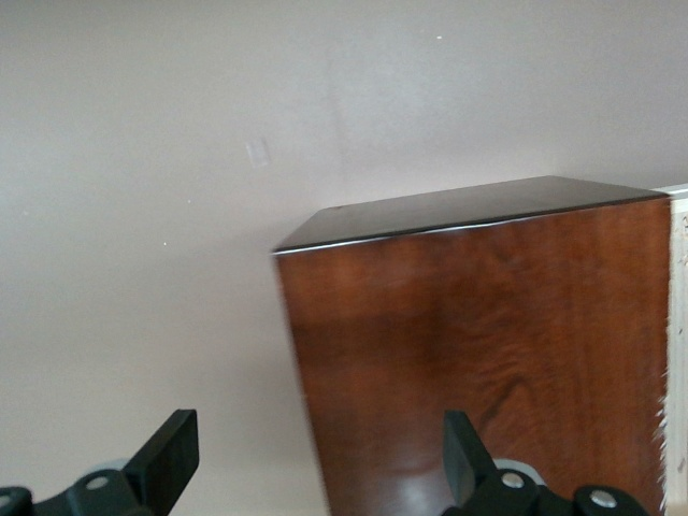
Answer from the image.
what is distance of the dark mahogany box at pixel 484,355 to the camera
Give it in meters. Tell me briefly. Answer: It's 0.291 m away.
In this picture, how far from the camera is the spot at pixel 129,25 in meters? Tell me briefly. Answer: The depth is 0.453 m.
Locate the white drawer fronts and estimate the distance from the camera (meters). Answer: This photo doesn't show any white drawer fronts.
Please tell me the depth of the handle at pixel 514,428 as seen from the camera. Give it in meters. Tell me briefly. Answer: I can't tell, because I don't see any handle.
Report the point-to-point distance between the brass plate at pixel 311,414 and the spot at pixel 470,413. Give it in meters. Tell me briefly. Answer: I don't see a brass plate.
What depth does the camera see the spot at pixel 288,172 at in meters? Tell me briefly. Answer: Somewhere near 0.478 m.
